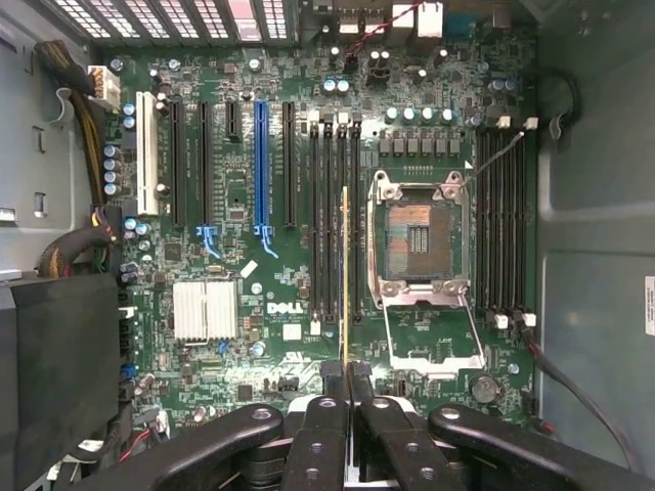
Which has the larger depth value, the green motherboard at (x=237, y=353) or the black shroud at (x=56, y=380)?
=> green motherboard
